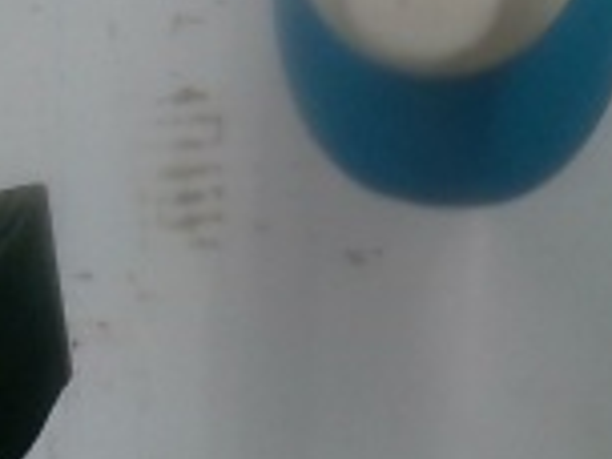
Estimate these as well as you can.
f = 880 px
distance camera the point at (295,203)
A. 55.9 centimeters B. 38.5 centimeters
B
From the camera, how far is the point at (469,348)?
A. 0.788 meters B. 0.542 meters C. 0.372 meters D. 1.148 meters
C
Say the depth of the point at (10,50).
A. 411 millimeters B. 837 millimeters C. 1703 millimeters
A
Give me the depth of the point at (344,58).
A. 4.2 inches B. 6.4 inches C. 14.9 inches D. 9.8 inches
A
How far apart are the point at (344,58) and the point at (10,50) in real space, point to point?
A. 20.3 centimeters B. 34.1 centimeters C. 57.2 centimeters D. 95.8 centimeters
B
